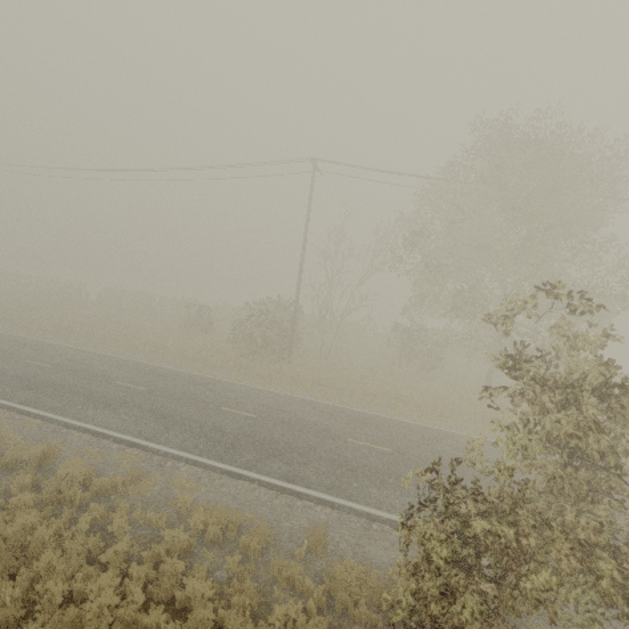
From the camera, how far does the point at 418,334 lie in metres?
27.1

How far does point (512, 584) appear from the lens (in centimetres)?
619

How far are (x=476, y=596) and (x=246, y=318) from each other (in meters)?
20.1

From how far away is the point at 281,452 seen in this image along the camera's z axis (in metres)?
13.6

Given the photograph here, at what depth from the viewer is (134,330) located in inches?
1118

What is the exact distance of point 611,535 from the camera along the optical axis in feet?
22.3

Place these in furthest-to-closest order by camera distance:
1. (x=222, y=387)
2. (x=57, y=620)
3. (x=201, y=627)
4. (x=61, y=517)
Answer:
1. (x=222, y=387)
2. (x=61, y=517)
3. (x=201, y=627)
4. (x=57, y=620)

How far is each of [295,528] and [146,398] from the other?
28.7 feet

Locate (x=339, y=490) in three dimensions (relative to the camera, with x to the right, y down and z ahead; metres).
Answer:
(0.66, 4.75, 11.99)

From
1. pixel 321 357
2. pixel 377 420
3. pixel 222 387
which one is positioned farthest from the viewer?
pixel 321 357

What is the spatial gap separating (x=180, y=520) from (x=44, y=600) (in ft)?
10.3

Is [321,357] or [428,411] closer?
[428,411]

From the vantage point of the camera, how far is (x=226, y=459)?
42.1 feet

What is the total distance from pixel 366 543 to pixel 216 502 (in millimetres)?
3785

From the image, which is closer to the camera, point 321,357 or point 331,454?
point 331,454

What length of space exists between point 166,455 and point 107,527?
10.7ft

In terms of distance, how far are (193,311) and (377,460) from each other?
2024 centimetres

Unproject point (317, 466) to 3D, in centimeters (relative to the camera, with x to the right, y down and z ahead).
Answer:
(5, 449, 1306)

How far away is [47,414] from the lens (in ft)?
46.7

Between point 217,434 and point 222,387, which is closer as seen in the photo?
point 217,434

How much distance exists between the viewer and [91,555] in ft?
29.1
